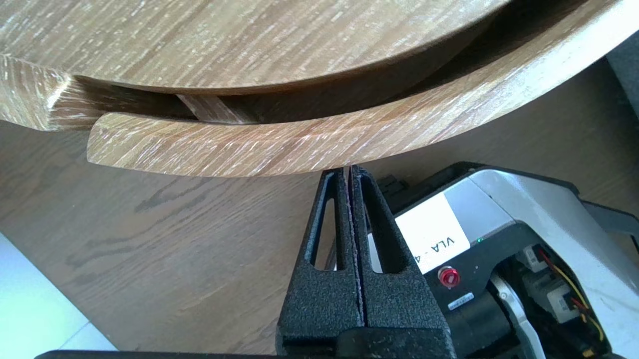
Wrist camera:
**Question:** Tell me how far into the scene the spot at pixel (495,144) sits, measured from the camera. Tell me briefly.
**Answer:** 72.3 cm, roughly.

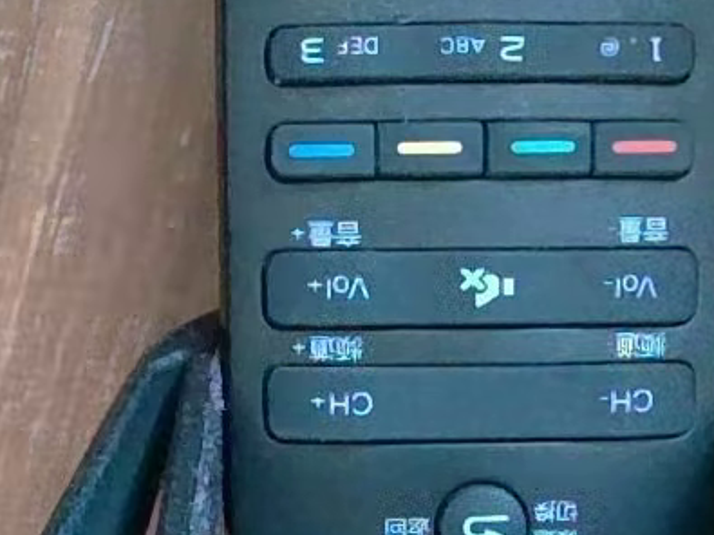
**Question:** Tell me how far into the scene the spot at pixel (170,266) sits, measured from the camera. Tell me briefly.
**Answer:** 13.5 cm, roughly.

